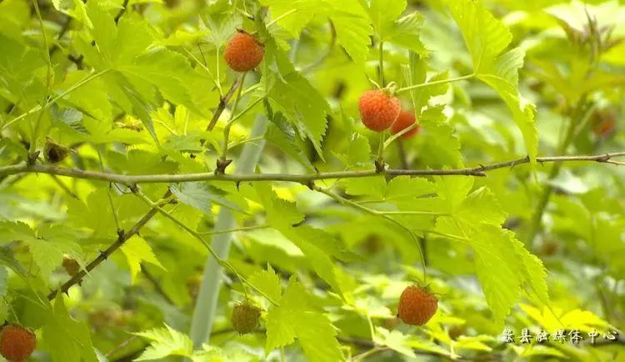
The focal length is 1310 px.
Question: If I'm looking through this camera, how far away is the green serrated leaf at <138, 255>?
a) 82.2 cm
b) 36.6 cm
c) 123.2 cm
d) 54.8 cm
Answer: d)

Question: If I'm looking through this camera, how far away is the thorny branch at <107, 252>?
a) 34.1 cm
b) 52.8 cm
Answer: b)

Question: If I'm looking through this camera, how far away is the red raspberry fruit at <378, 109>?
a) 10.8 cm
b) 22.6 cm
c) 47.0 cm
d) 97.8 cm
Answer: c)

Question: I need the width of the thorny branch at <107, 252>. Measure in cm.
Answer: 0.3 cm.

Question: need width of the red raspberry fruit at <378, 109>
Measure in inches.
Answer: 0.6 in.

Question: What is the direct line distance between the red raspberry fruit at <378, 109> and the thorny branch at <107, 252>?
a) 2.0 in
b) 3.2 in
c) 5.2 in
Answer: c)

